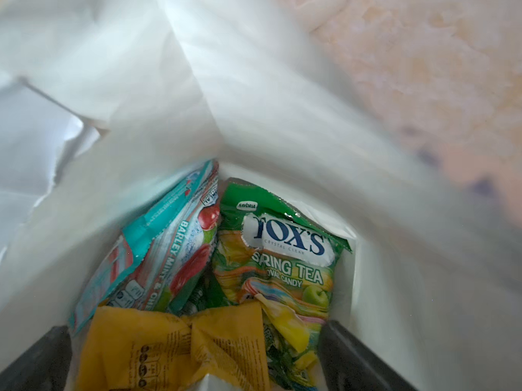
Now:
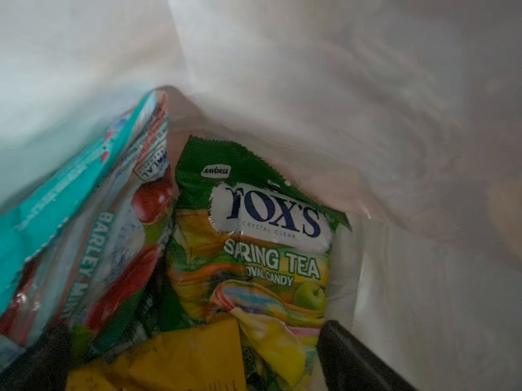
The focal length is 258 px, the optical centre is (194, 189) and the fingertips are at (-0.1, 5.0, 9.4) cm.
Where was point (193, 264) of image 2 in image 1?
[230, 266]
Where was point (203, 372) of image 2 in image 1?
[237, 331]
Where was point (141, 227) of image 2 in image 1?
[202, 231]
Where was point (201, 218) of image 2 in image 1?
[236, 236]
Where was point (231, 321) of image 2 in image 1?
[256, 304]
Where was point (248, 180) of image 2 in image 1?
[270, 212]
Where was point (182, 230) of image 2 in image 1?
[223, 245]
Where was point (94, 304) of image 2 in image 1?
[174, 276]
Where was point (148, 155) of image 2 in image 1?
[208, 191]
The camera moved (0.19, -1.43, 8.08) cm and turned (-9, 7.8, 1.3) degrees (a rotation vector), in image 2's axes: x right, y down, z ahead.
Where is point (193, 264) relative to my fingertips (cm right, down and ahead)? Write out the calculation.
In image 1: (230, 266)
Lens distortion: small
Corrected for the turn = (230, 266) rotated by (9, -7.8, -1.3) degrees = (195, 223)
Disparity in y = 223 − 264 = -41 px
Pixels from centre = 223 − 189 = 34 px
Depth = (focal length × move down − pixels from centre × move ahead) ÷ disparity = (258 × (-1.43) − 34 × 8.08) ÷ (-41) = (-368.94 − 274.72) ÷ (-41) = -643.66 ÷ (-41) = 15.7 cm
Right of the camera ≈ -0.1 cm
Down from the camera ≈ 4.2 cm
Offset = (right, down, depth) − fingertips = (-0.1, 4.2, 15.7) − (-0.1, 5.0, 9.4) = (0.0, -0.8, 6.3) cm
Between the fingers? no
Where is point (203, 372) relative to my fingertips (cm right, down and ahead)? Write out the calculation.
In image 1: (237, 331)
Lens distortion: small
Corrected for the turn = (237, 331) rotated by (9, -7.8, -1.3) degrees = (202, 280)
Disparity in y = 280 − 372 = -92 px
Pixels from centre = 280 − 189 = 91 px
Depth = (focal length × move down − pixels from centre × move ahead) ÷ disparity = (258 × (-1.43) − 91 × 8.08) ÷ (-92) = (-368.94 − 735.28) ÷ (-92) = -1104.22 ÷ (-92) = 12.0 cm
Right of the camera ≈ 0.4 cm
Down from the camera ≈ 8.0 cm
Offset = (right, down, depth) − fingertips = (0.4, 8.0, 12.0) − (-0.1, 5.0, 9.4) = (0.5, 3.0, 2.6) cm
Between the fingers? no
